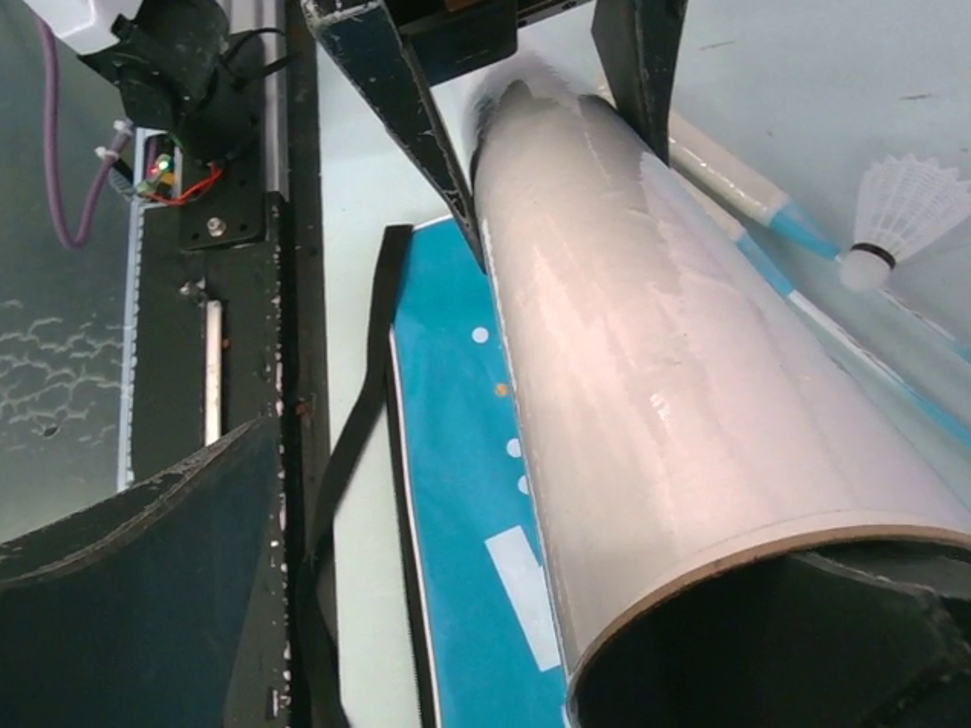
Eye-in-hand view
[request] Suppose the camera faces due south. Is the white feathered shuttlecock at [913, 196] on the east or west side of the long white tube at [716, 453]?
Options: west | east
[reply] west
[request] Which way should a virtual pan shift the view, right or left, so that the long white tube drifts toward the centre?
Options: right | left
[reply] right
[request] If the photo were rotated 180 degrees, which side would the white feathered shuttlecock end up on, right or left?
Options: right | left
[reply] left
